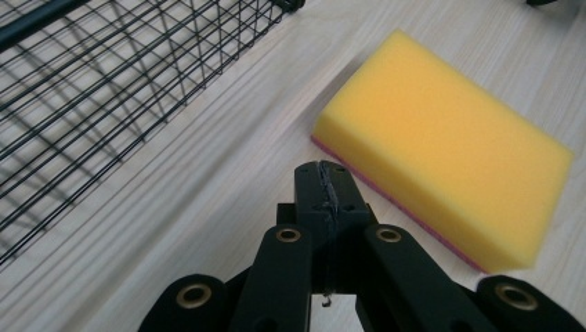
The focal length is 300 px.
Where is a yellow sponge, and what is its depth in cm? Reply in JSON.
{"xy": [436, 143], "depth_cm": 13.5}
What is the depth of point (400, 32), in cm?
15.9
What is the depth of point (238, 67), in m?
0.169
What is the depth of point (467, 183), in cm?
13.0
